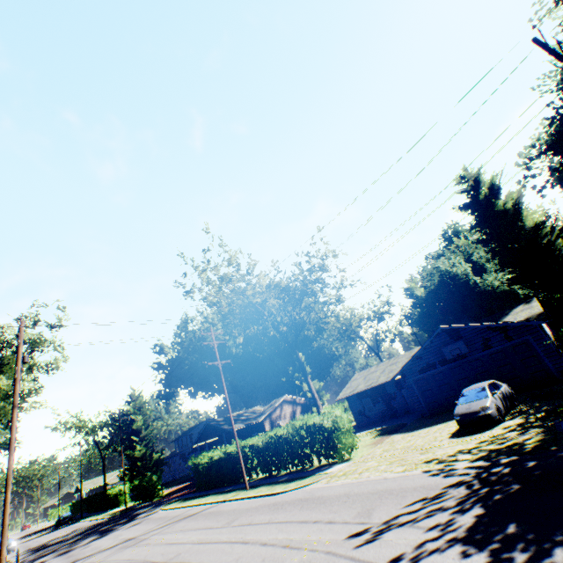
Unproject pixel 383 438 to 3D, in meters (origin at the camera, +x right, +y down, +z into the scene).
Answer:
(7.27, 11.23, 20.14)

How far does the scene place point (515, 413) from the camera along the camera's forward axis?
45.4 ft

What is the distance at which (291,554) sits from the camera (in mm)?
7930

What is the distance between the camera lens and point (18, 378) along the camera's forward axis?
13625 millimetres

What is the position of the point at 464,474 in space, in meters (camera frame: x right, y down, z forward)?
(5.80, 6.10, 8.90)

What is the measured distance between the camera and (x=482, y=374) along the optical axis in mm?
20391

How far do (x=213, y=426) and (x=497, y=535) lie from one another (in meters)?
39.3

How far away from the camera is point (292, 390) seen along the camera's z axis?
6172 centimetres

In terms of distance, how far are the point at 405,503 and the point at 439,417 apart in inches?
563

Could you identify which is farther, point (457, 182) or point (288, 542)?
point (457, 182)

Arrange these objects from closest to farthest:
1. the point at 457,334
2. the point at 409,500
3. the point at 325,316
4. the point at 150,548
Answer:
the point at 409,500, the point at 150,548, the point at 457,334, the point at 325,316

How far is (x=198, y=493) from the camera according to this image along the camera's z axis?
25953 millimetres

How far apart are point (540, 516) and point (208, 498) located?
73.7 ft

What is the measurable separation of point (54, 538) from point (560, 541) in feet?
168

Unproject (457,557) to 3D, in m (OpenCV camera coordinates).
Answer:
(3.36, 5.26, 5.37)

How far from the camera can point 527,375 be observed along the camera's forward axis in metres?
18.7

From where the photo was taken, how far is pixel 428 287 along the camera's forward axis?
182 feet

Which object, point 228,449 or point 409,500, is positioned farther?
point 228,449

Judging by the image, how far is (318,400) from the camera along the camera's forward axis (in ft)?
111

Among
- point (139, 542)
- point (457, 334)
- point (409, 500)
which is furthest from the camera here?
point (457, 334)

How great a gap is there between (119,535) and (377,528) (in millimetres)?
22747

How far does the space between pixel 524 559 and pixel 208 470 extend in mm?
28328
